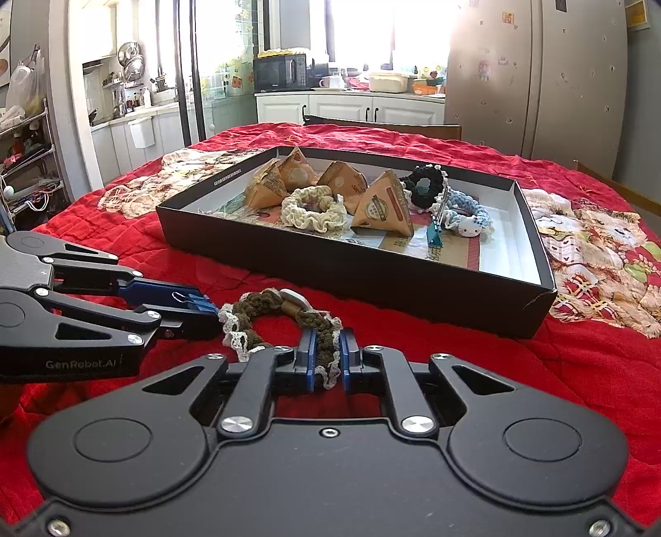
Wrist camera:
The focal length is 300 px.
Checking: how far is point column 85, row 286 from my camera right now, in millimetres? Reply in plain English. The estimated depth of point column 85, row 286 from the camera is 146 millimetres.
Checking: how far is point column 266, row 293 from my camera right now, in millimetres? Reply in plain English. The estimated depth of point column 266, row 293 from the camera is 182 millimetres.
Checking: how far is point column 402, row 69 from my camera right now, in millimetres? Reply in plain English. The estimated depth of point column 402, row 69 from the camera is 1789 millimetres.
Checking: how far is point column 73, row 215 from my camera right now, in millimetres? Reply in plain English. The estimated depth of point column 73, row 215 from the camera is 347 millimetres.
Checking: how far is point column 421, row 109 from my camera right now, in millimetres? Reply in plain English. The estimated depth of point column 421, row 109 from the camera is 1585 millimetres.
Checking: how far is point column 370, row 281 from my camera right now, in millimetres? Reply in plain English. The estimated depth of point column 370, row 281 from the camera is 189 millimetres.
